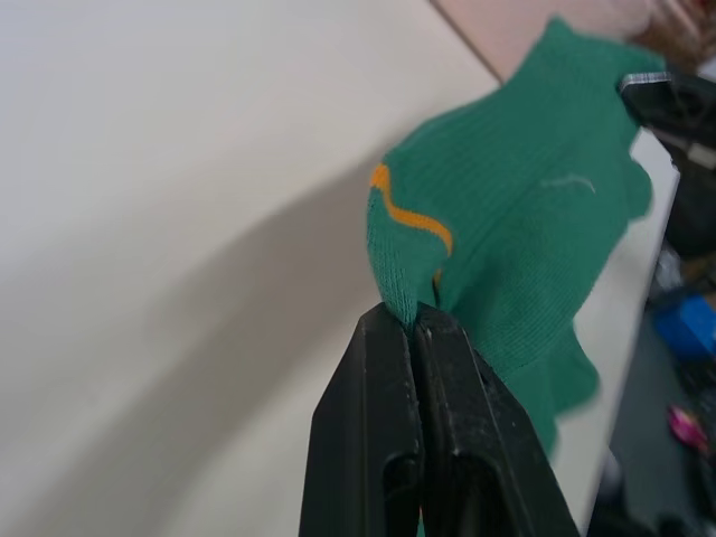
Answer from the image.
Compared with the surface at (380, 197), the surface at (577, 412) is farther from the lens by seven inches.
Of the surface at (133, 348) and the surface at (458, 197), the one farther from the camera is the surface at (133, 348).
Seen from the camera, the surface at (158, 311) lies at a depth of seven inches.
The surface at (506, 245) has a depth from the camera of five inches.
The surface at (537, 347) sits five inches from the camera.
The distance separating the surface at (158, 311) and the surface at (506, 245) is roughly five inches.
